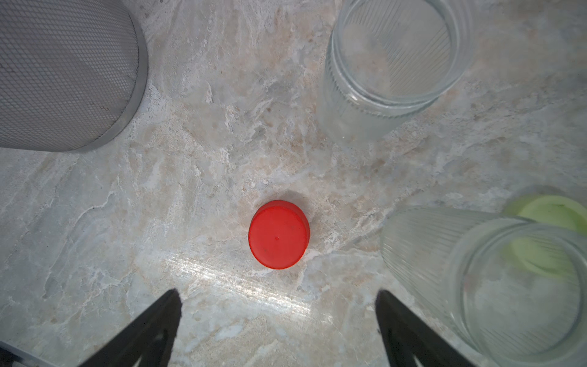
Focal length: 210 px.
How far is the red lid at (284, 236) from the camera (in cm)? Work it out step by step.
True span ≈ 6.6 cm
Edges: (250, 225), (308, 244)
Span in the image = √((308 − 250)² + (244 − 225)²) = 61 px
Depth = focal length × true span / span in the image = 210 × 6.6 / 61 = 22.7 cm
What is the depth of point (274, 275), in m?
0.25
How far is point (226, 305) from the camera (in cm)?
25.6
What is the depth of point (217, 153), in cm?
26.3
